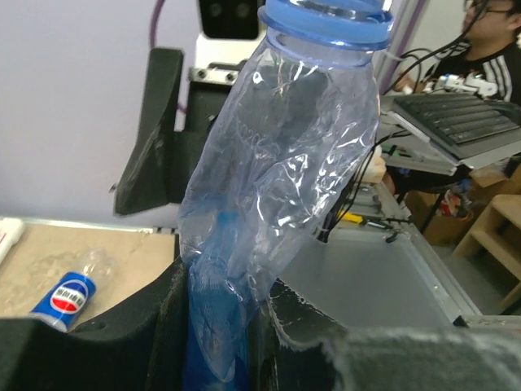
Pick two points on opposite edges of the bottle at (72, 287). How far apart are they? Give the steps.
Real size ≈ 5.4 cm
Opposite edges: (61, 278), (88, 301)
Size in pixels = √((88 - 61)² + (301 - 278)²) = 35 px
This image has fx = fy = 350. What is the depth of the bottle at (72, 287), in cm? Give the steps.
Distance = focal length · real size / size in pixels = 350 · 5.4 / 35 = 54.0 cm
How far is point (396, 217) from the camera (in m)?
0.949
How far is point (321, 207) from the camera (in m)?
0.097
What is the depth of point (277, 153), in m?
0.096
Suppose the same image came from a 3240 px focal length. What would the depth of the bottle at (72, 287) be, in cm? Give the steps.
Distance = focal length · real size / size in pixels = 3240 · 5.4 / 35 = 499.9 cm
